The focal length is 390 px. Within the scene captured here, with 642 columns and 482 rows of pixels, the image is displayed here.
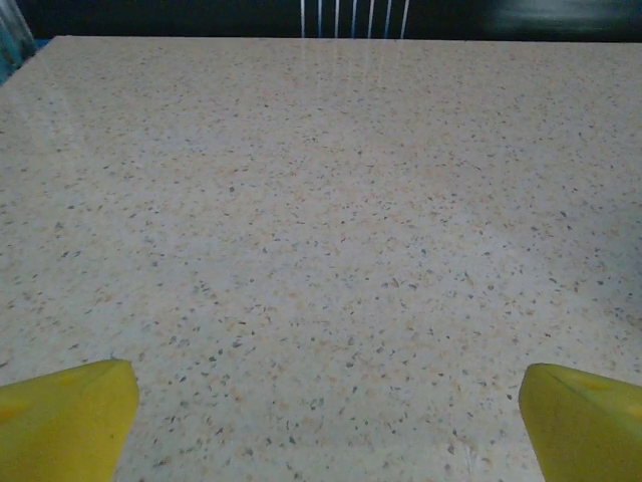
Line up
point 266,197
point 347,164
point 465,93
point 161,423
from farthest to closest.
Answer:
point 465,93 > point 347,164 > point 266,197 > point 161,423

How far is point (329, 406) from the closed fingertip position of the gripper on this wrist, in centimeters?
8.0

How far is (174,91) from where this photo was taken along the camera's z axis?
1.108 feet

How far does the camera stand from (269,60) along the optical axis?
380mm

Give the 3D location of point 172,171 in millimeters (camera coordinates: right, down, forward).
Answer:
(-102, -47, 266)

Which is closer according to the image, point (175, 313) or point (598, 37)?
point (175, 313)

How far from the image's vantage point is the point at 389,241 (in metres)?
0.227

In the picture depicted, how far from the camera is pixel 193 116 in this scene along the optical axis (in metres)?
0.311

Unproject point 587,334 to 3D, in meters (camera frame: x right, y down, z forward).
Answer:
(0.130, 0.046, 0.189)

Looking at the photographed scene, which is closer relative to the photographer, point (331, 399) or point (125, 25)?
point (331, 399)

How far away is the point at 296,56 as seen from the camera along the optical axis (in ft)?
1.273

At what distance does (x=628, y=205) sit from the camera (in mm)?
251

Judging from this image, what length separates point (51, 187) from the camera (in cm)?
25.4

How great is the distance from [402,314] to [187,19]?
399mm

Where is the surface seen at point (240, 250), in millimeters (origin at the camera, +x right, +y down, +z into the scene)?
(-46, 6, 221)

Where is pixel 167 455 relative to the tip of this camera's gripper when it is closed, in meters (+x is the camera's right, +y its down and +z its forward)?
(-0.062, 0.050, 0.058)

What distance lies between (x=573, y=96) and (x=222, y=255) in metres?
0.336

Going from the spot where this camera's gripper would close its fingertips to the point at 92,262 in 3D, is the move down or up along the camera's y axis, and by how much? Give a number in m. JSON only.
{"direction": "up", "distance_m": 0.022}

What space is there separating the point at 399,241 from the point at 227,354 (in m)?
0.114

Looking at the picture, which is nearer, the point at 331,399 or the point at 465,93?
the point at 331,399

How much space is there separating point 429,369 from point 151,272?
0.493ft

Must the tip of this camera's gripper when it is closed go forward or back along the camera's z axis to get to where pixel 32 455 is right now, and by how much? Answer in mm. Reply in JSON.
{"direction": "back", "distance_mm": 31}

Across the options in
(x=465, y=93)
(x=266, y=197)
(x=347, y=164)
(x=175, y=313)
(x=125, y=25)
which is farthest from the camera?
(x=125, y=25)

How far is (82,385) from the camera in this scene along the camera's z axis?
0.249ft

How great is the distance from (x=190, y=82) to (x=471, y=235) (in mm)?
276

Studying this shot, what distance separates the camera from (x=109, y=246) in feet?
0.726
